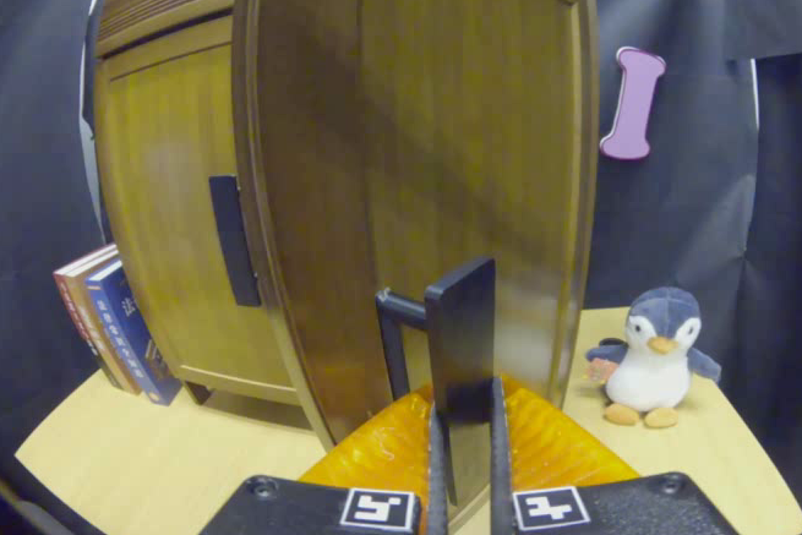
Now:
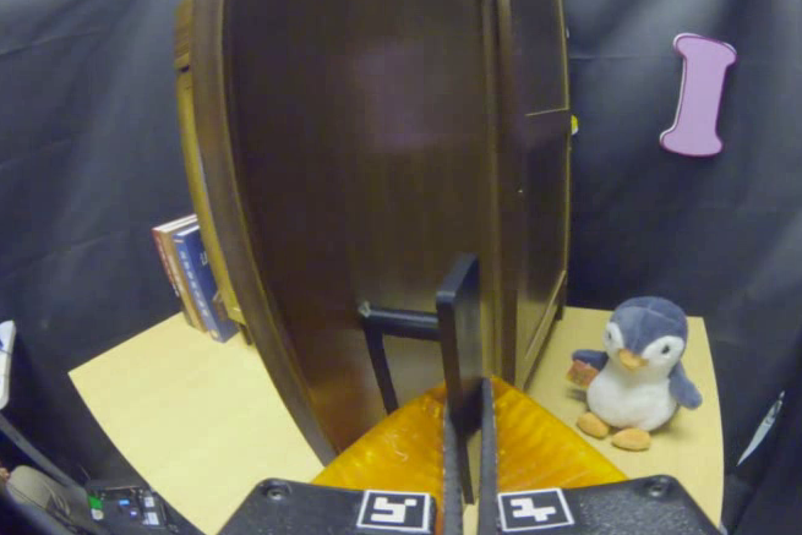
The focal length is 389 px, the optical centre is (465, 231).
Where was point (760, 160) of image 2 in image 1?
[681, 161]
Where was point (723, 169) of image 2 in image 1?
[648, 170]
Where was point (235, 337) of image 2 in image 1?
[180, 397]
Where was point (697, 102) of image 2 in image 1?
[632, 110]
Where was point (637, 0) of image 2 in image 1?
hidden
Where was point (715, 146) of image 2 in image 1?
[644, 149]
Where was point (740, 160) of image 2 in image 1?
[664, 162]
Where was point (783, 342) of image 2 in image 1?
[714, 316]
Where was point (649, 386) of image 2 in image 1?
[673, 366]
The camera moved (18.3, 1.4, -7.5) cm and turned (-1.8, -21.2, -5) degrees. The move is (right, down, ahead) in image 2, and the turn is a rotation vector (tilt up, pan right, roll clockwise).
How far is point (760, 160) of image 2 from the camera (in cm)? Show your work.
In image 1: (681, 161)
Lens distortion: too large to triangulate
Depth by eye ~ 65.6 cm
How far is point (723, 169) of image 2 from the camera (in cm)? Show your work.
In image 1: (648, 170)
Lens distortion: too large to triangulate
Depth by eye ~ 69.8 cm
